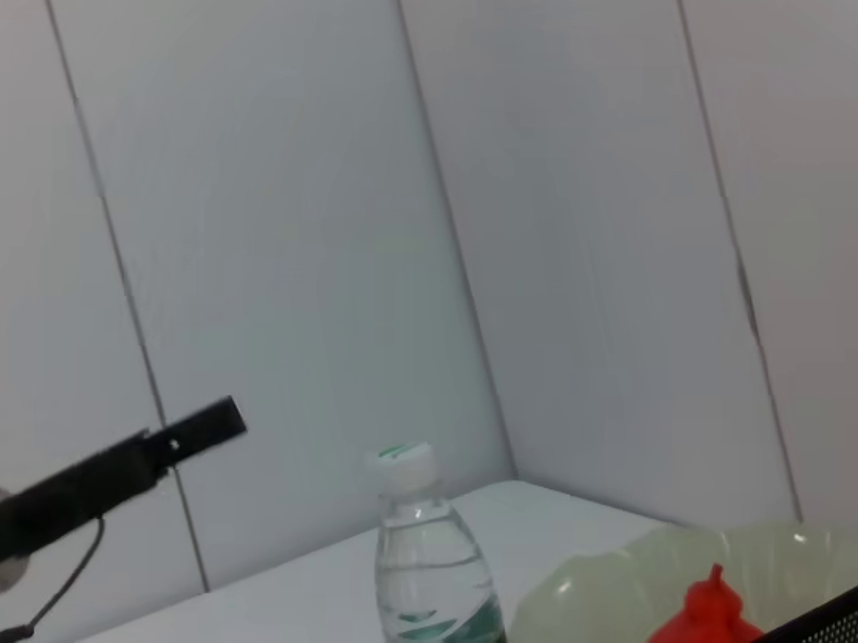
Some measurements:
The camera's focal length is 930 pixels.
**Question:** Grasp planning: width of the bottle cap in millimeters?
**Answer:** Approximately 27 millimetres.

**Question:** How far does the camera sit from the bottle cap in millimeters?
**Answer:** It's roughly 456 millimetres from the lens.

